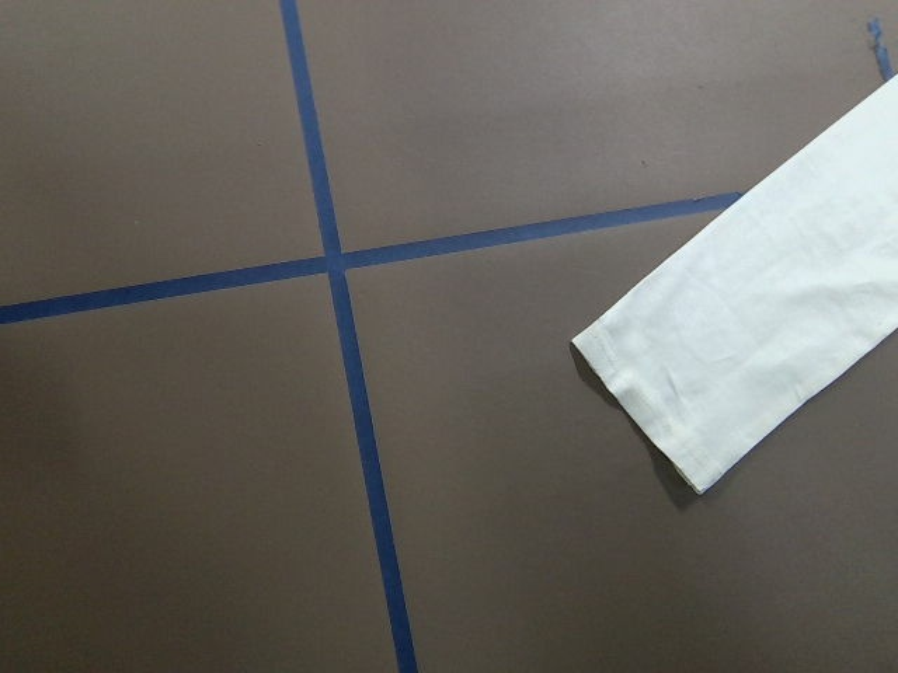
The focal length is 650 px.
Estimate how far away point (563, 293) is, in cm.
39.5
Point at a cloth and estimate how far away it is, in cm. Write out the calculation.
Pixel: (778, 297)
Opposite edges: (730, 207), (858, 358)
Apparent span = √((858 - 730)² + (358 - 207)²) = 198 px
Actual span ≈ 12.6 cm
Depth = focal length × actual span / apparent span = 650 × 12.6 / 198 = 41.4 cm
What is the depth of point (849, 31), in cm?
45.5
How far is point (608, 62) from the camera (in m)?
0.423
